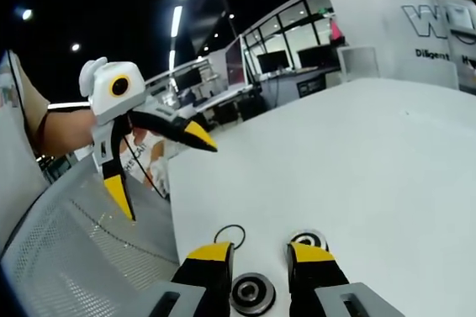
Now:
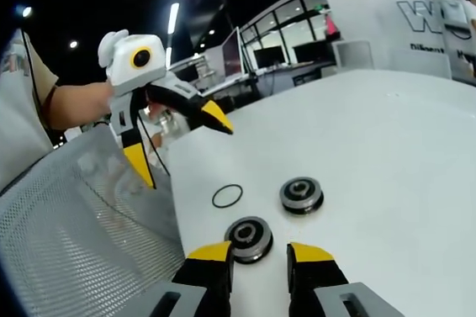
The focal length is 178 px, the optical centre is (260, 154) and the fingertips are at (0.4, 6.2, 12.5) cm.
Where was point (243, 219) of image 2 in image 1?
[245, 274]
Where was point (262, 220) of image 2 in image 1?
[263, 277]
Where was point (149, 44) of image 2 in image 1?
[126, 71]
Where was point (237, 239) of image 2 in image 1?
[240, 297]
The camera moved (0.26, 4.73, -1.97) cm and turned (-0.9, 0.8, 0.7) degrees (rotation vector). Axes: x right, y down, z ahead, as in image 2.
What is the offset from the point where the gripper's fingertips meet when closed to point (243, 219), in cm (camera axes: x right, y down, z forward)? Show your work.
Match in image 1: (245, 274)
Lens distortion: too large to triangulate
Estimated depth ≈ 15.8 cm
Right of the camera ≈ -1.6 cm
Down from the camera ≈ 6.0 cm
From the fingertips = (right, down, depth) − fingertips = (-1.6, 6.0, 15.8) − (0.4, 6.2, 12.5) = (-2.0, -0.2, 3.3) cm
Between the fingers? no
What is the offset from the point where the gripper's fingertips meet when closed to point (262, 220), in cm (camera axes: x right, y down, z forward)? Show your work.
Match in image 1: (263, 277)
Lens distortion: too large to triangulate
Estimated depth ≈ 14.9 cm
Right of the camera ≈ 0.2 cm
Down from the camera ≈ 5.8 cm
From the fingertips = (right, down, depth) − fingertips = (0.2, 5.8, 14.9) − (0.4, 6.2, 12.5) = (-0.2, -0.4, 2.4) cm
Between the fingers? no
